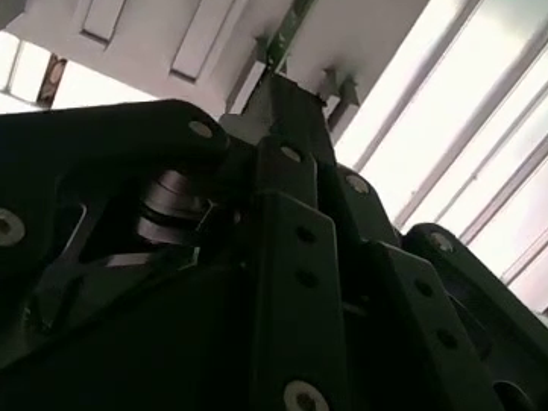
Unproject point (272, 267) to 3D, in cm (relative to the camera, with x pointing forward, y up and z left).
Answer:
(8.5, -0.9, 0.0)

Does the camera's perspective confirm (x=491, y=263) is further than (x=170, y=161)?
Yes

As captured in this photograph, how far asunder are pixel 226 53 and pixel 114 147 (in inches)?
7.24

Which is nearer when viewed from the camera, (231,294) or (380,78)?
(231,294)

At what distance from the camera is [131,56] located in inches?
10.75

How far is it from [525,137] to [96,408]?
28.7cm

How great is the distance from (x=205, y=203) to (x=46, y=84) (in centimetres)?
21.4

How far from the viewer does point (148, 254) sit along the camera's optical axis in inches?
4.38

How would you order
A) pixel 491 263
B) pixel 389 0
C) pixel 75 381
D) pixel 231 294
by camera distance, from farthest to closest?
1. pixel 491 263
2. pixel 389 0
3. pixel 231 294
4. pixel 75 381

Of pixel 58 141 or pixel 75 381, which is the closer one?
pixel 75 381

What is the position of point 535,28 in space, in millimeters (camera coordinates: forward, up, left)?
(271, 81, -119)

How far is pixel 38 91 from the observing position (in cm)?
29.5

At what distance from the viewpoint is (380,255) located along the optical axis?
0.342 ft

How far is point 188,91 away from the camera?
11.17 inches

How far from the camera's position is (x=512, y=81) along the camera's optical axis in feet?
0.943

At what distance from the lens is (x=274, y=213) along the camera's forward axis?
0.319ft

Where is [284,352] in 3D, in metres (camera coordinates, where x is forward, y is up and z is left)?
(0.073, -0.017, -0.001)

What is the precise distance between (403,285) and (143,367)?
43mm

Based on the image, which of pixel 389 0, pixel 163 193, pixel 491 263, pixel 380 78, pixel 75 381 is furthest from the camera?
pixel 491 263

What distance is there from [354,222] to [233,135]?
0.033 meters

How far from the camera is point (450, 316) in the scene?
0.095m

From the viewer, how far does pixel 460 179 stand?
1.058 feet

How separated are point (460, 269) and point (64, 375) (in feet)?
0.260
